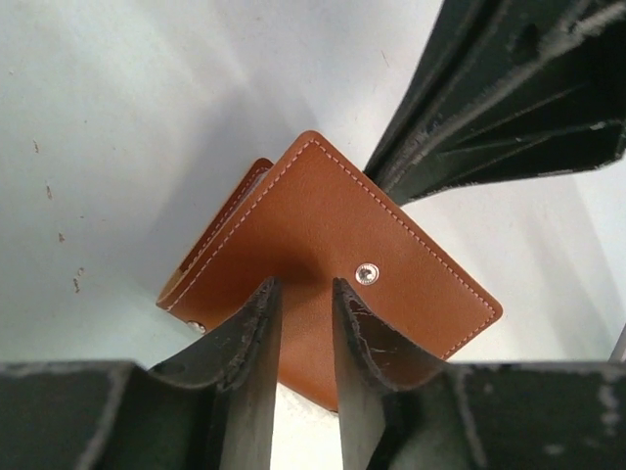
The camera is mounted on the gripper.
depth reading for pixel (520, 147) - 143 mm.
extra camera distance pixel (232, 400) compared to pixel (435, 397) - 21 mm.
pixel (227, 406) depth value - 58 mm.
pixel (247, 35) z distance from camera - 179 mm.
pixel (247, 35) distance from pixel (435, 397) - 176 mm.
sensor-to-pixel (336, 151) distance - 143 mm.
